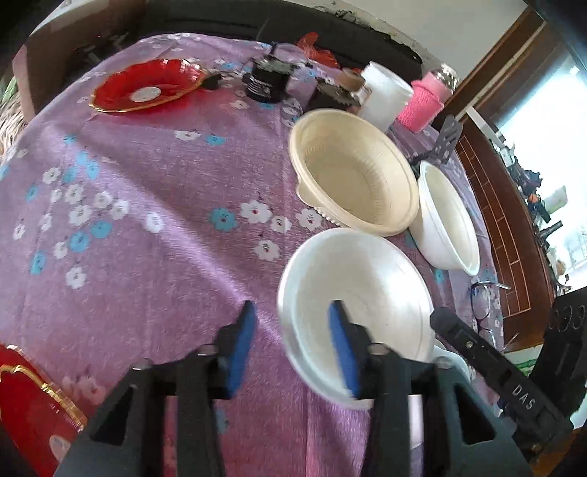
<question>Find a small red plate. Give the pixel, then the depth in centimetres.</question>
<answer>[147, 86], 21.5 centimeters</answer>
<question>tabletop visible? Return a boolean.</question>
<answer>True</answer>
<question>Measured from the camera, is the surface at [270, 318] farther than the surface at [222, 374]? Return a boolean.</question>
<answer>True</answer>
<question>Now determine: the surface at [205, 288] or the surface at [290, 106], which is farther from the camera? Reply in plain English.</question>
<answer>The surface at [290, 106] is the farther one.</answer>
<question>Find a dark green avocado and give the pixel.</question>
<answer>I can't tell, because I don't see any dark green avocado.</answer>
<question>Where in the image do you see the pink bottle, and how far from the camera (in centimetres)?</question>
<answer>[422, 104], 34.0 centimeters</answer>
